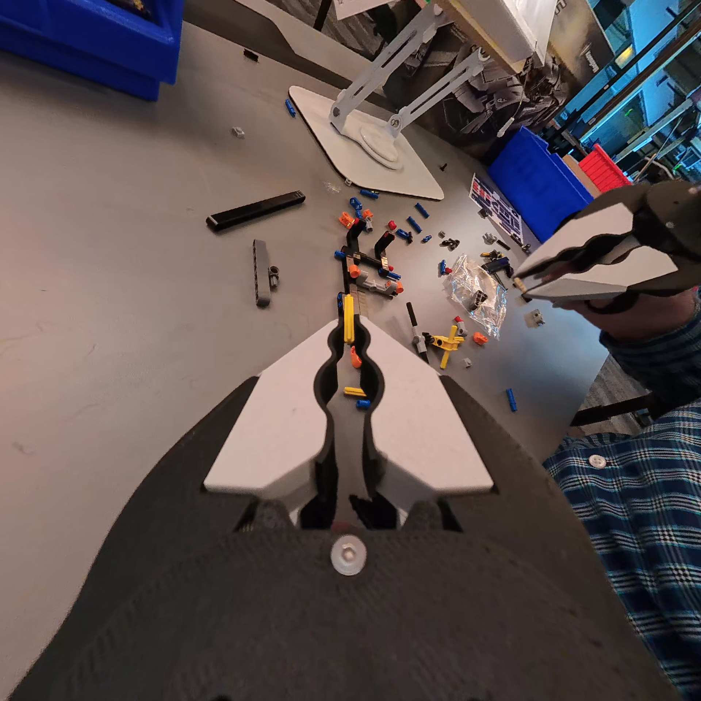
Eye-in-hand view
the surface at (348, 606) to the black assembly @ (358, 262) straight line = 0.25 m
Distance (the plastic bag @ (478, 291), the yellow axle @ (348, 318)) = 0.27 m
far object the surface at (323, 438) vs the yellow axle @ (348, 318) = the yellow axle @ (348, 318)
the plastic bag @ (478, 291) observed depth = 0.35 m
camera depth of the black assembly @ (358, 262) = 0.26 m
foreground pick, the surface at (205, 664) vs the surface at (653, 615) = the surface at (205, 664)
